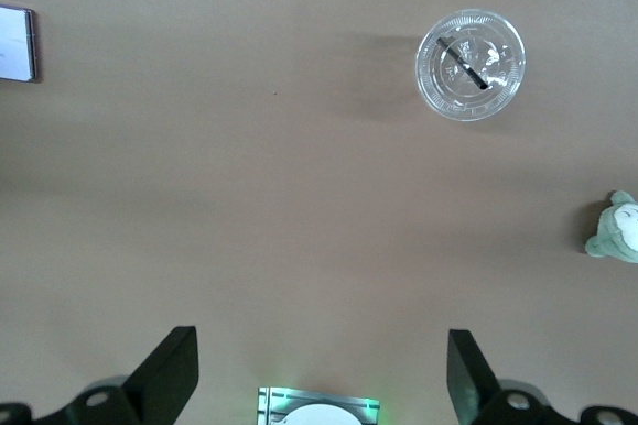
claw tip to the cup distance: 30 centimeters
